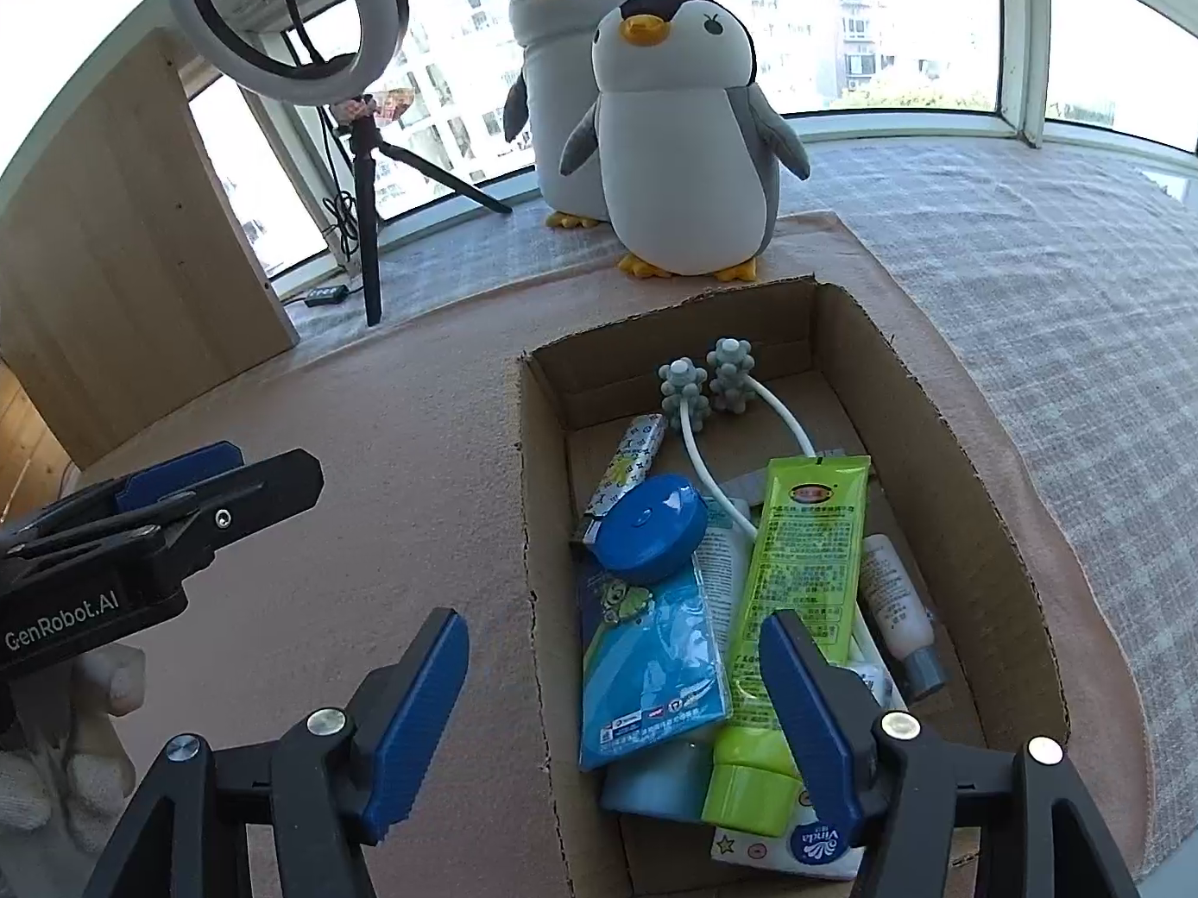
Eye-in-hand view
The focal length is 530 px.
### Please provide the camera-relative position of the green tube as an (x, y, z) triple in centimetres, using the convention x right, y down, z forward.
(7.3, 2.7, 18.8)

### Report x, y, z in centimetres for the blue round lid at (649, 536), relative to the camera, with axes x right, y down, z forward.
(1.5, 2.2, 20.7)

